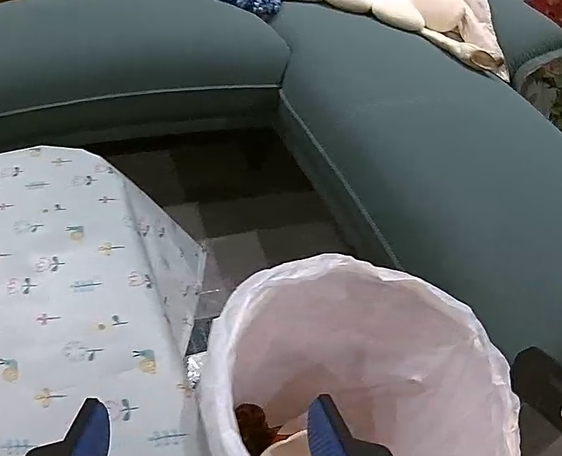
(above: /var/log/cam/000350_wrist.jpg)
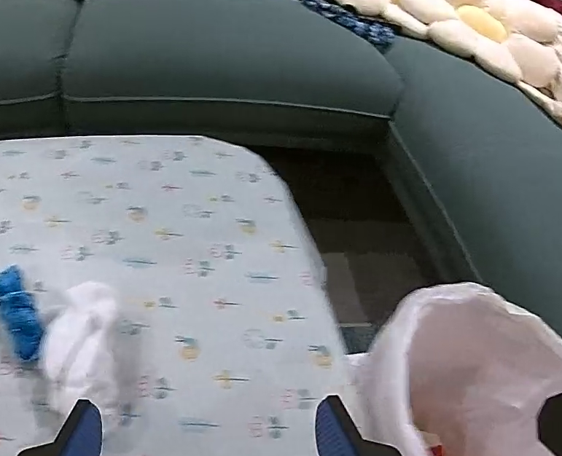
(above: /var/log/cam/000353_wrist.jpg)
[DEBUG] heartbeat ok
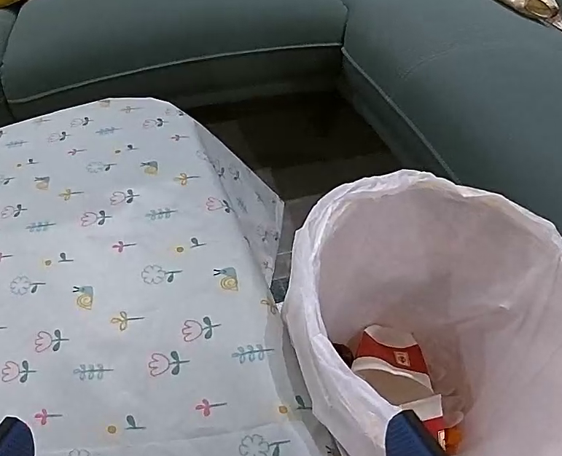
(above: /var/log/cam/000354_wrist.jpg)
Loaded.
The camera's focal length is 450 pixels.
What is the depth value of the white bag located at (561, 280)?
12.4 inches

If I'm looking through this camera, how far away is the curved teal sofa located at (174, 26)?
29.9 inches

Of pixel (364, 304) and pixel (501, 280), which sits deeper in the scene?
pixel (364, 304)

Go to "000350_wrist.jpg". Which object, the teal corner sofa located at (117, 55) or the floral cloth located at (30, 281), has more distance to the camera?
the teal corner sofa

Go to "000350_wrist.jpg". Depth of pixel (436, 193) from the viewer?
24.6 inches

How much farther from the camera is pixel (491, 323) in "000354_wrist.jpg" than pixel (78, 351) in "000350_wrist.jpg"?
4.3 inches

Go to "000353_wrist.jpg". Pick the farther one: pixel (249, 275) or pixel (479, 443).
pixel (479, 443)

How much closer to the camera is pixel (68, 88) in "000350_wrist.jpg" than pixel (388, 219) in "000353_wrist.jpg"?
19.3 inches

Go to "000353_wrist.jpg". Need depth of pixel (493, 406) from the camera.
16.7 inches

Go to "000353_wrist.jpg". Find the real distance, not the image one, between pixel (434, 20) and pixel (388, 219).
23.9 inches

